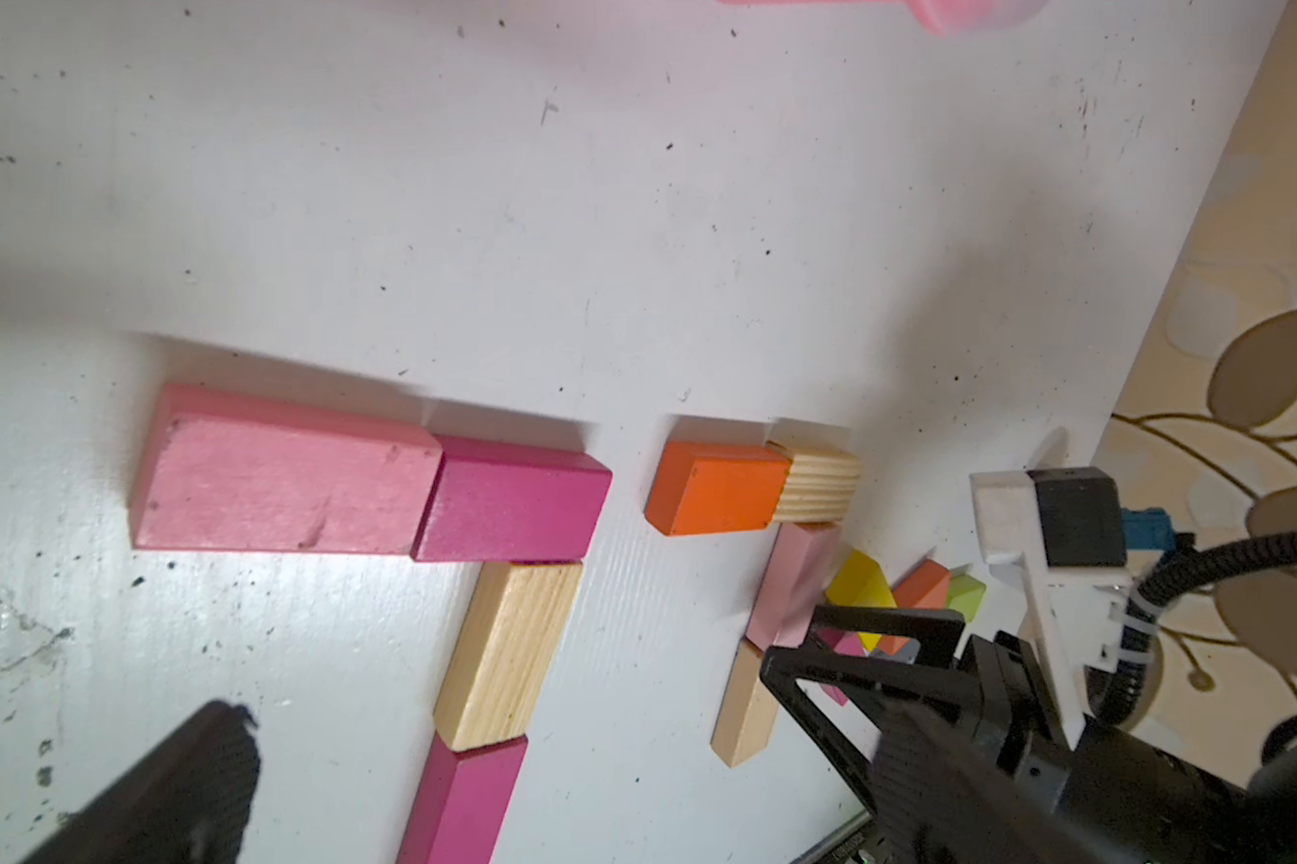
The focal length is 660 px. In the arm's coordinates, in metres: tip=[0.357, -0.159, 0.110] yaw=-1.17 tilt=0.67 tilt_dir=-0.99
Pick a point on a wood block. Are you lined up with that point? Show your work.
Wood block: pixel (504, 643)
Spot straight below the gripper: (363, 501)
Offset right in the picture ≈ 0.037 m
Offset up in the picture ≈ -0.060 m
Picture right, in the arm's axes = (cos(yaw), sin(yaw)) = (cos(-1.17), sin(-1.17)) = (0.390, -0.921)
Picture up, in the arm's axes = (-sin(yaw), cos(yaw)) = (0.921, 0.390)
Move = offset right * picture right + offset up * picture up = 0.037 * (0.390, -0.921) + (-0.060) * (0.921, 0.390) = (-0.041, -0.057) m
New position = tip + move = (0.357, -0.159) + (-0.041, -0.057) = (0.316, -0.216) m
Distance to move = sqrt((-0.041)^2 + (-0.057)^2) = 0.070 m
Lined up (within 0.02 m)? 0.070 >= 0.02, so no
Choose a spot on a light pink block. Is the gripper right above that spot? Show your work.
Light pink block: pixel (803, 549)
Spot straight below the gripper: (363, 501)
Offset right in the picture ≈ 0.192 m
Offset up in the picture ≈ -0.095 m
Picture right, in the arm's axes = (cos(yaw), sin(yaw)) = (cos(-1.17), sin(-1.17)) = (0.390, -0.921)
Picture up, in the arm's axes = (-sin(yaw), cos(yaw)) = (0.921, 0.390)
Move = offset right * picture right + offset up * picture up = 0.192 * (0.390, -0.921) + (-0.095) * (0.921, 0.390) = (-0.013, -0.214) m
New position = tip + move = (0.357, -0.159) + (-0.013, -0.214) = (0.344, -0.373) m
Distance to move = sqrt((-0.013)^2 + (-0.214)^2) = 0.214 m
Lined up (within 0.02 m)? 0.214 >= 0.02, so no
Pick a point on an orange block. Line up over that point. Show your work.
Orange block: pixel (719, 484)
Spot straight below the gripper: (363, 501)
Offset right in the picture ≈ 0.127 m
Offset up in the picture ≈ -0.039 m, after correcting for the viewing angle (in raw pixels, the point is above the landing spot)
Picture right, in the arm's axes = (cos(yaw), sin(yaw)) = (cos(-1.17), sin(-1.17)) = (0.390, -0.921)
Picture up, in the arm's axes = (-sin(yaw), cos(yaw)) = (0.921, 0.390)
Move = offset right * picture right + offset up * picture up = 0.127 * (0.390, -0.921) + (-0.039) * (0.921, 0.390) = (0.014, -0.132) m
New position = tip + move = (0.357, -0.159) + (0.014, -0.132) = (0.371, -0.291) m
Distance to move = sqrt(0.014^2 + (-0.132)^2) = 0.133 m
Already lined up (within 0.02 m)? 0.133 >= 0.02, so no
